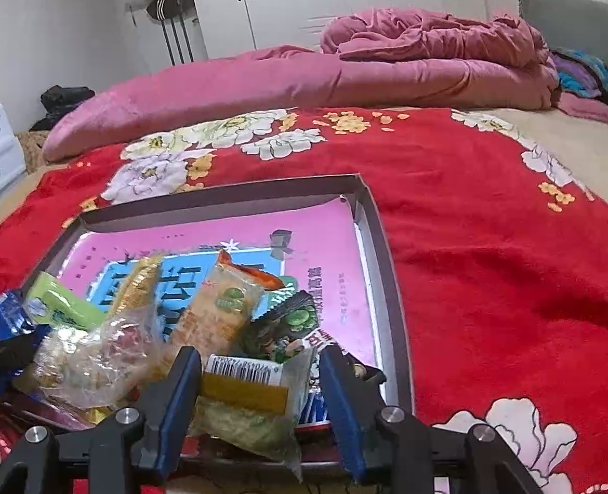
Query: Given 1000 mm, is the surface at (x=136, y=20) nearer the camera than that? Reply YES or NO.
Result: NO
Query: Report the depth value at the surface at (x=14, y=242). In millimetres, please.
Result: 316 mm
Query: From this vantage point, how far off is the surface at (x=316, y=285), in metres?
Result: 0.214 m
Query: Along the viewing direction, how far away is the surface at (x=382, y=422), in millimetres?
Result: 72 mm
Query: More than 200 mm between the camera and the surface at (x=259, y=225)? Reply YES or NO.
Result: YES
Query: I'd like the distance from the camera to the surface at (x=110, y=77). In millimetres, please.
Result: 2269 mm
